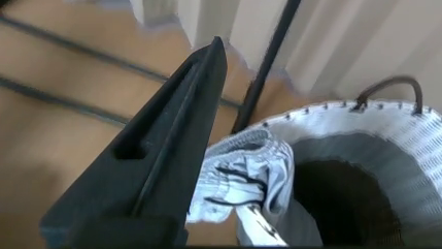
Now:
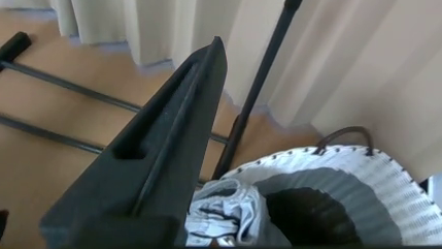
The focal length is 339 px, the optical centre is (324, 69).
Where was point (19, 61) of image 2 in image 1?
[4, 14]
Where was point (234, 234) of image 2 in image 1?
[260, 201]
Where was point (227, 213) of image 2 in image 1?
[251, 175]
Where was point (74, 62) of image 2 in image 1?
[68, 17]
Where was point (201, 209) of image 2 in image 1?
[219, 168]
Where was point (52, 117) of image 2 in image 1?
[42, 76]
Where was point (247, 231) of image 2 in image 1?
[276, 200]
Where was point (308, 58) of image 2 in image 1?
[333, 13]
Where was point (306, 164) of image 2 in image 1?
[340, 125]
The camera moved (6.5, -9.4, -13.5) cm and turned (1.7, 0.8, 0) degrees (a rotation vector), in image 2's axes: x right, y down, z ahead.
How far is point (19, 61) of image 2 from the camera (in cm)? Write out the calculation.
Match in image 1: (4, 14)
Lens distortion: too large to triangulate
Depth by eye ≈ 98.9 cm
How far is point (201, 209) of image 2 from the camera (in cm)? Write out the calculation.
Match in image 1: (219, 168)
Lens distortion: small
Corrected for the turn = (219, 168) rotated by (-1.7, -0.8, 0) degrees = (213, 179)
Shift in y = 179 - 209 = -30 px
Pixels from centre = 179 - 69 = 110 px
Depth = (focal length * move down - pixels from centre * move ahead) / shift = (339 * (-9.4) - 110 * (-13.5)) / (-30) = (-3186.6 - (-1485)) / (-30) = -1701.6 / (-30) = 56.7 cm
